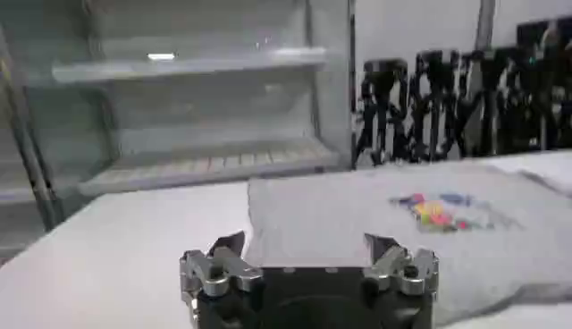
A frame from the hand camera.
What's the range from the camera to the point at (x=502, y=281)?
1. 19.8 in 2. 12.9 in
2. 12.9 in
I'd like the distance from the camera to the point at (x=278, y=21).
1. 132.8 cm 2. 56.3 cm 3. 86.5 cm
1. 132.8 cm
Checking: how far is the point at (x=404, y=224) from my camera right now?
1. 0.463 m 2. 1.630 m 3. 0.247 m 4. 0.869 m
1. 0.463 m
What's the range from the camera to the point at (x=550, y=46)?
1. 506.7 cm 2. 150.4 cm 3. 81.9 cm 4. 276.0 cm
2. 150.4 cm
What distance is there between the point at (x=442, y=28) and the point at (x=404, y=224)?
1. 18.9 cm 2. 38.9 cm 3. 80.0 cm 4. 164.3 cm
4. 164.3 cm
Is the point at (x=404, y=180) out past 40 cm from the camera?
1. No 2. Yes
2. Yes
